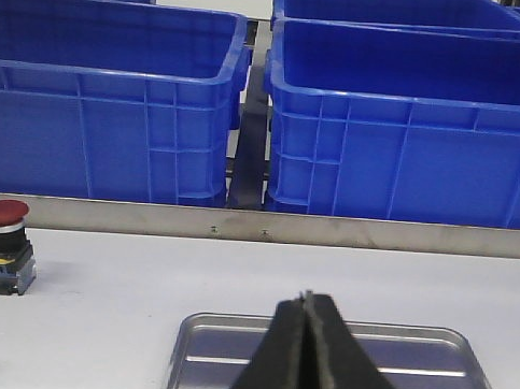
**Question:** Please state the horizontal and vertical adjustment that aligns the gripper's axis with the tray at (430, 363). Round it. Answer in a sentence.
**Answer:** It's 10 cm to the right and 21 cm down in the gripper's frame.

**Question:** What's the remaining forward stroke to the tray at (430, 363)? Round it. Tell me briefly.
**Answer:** About 26 cm.

